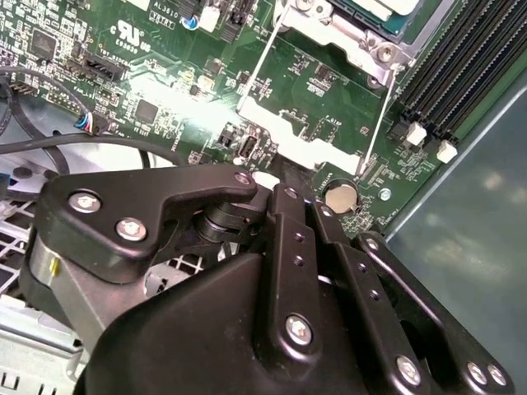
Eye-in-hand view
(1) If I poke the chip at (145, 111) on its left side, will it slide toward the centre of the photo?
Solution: yes
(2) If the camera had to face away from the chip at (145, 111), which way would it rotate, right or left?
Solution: right
